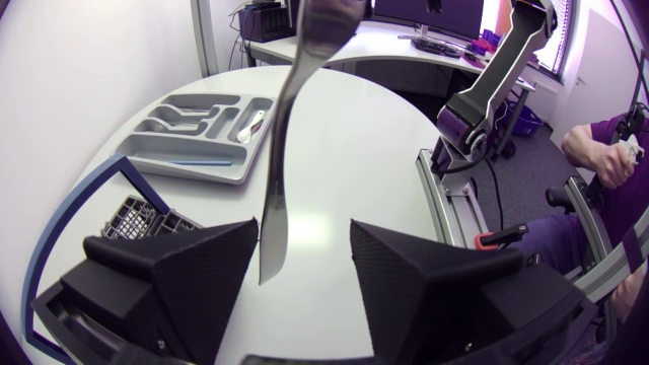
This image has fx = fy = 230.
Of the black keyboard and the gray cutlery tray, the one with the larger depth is the black keyboard.
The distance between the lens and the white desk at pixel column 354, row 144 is 482 mm.
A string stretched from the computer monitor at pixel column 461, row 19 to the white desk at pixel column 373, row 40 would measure 798 mm.
